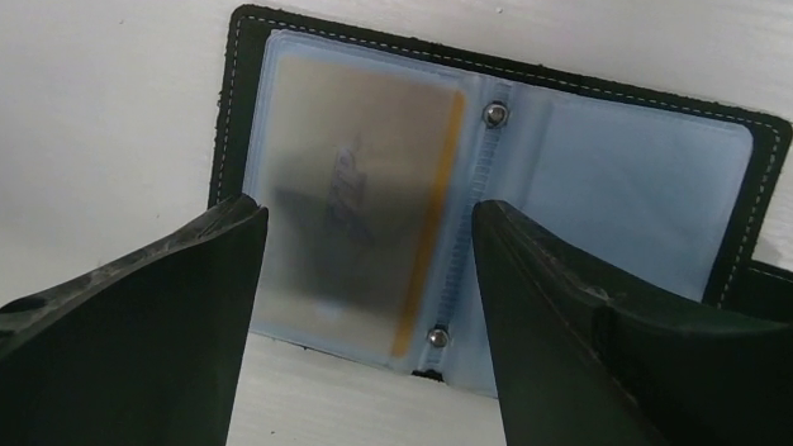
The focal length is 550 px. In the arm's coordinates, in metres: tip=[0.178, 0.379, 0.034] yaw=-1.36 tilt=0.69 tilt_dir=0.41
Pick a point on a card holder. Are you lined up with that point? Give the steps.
Card holder: pixel (381, 129)
Where the gripper would land if lowered vertically: (374, 196)
Offset right in the picture ≈ 0.002 m
Offset up in the picture ≈ 0.020 m
Picture right, in the arm's axes = (cos(yaw), sin(yaw)) = (cos(-1.36), sin(-1.36)) = (0.209, -0.978)
Picture up, in the arm's axes = (-sin(yaw), cos(yaw)) = (0.978, 0.209)
Move = offset right · picture right + offset up · picture up = 0.002 · (0.209, -0.978) + 0.020 · (0.978, 0.209) = (0.020, 0.002) m
Target = tip + move = (0.178, 0.379) + (0.020, 0.002) = (0.198, 0.381) m
Length of the move = √(0.020² + 0.002²) = 0.02010 m
Lined up (within 0.02 m)? 0.02010 ≥ 0.02, so no
